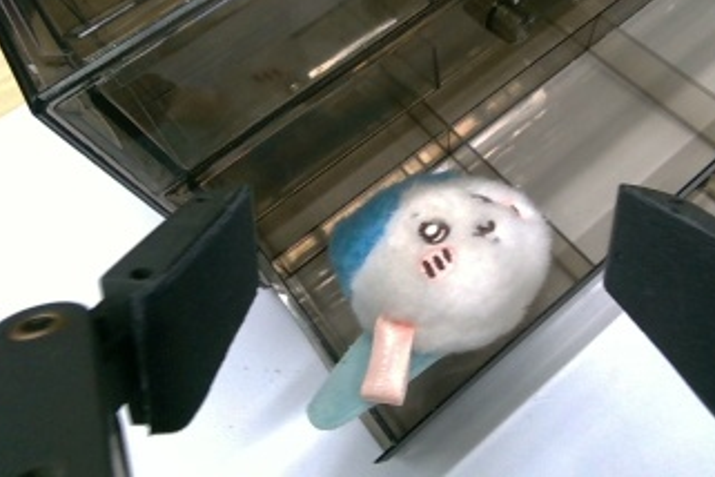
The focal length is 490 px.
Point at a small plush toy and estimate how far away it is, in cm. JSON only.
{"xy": [437, 250], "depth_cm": 11.9}
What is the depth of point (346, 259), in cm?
12.8
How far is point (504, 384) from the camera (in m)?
0.146
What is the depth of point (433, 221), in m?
0.125
